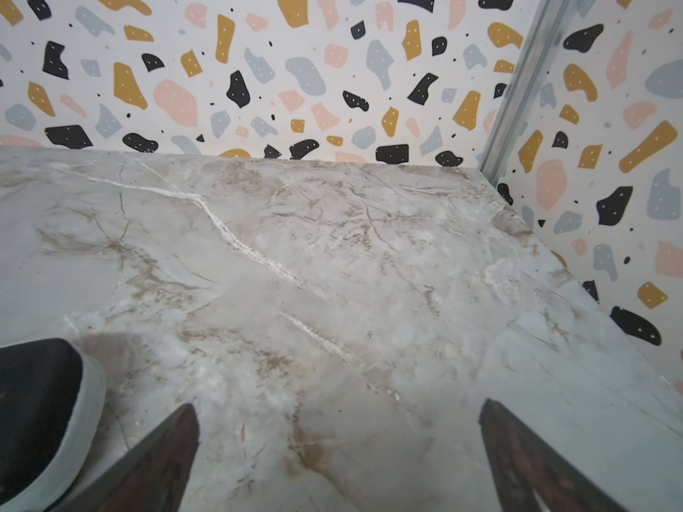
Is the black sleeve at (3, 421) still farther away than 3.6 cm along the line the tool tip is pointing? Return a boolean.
false
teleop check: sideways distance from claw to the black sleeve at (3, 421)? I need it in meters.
left by 0.160
